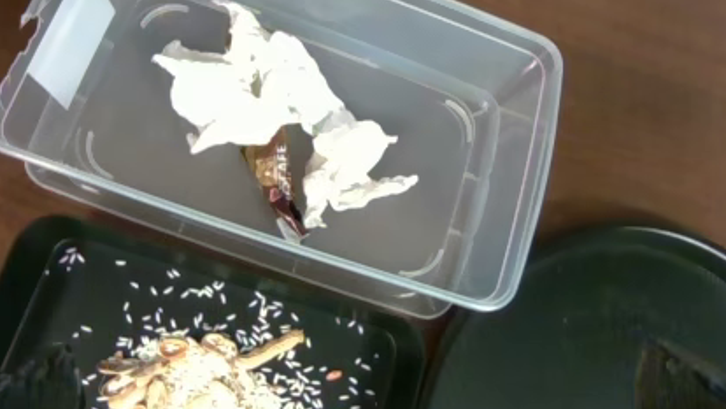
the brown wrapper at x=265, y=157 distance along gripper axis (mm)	290
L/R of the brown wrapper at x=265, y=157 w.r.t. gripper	left
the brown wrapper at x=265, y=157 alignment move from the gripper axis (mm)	left: 67, down: 95
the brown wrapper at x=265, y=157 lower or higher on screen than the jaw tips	higher
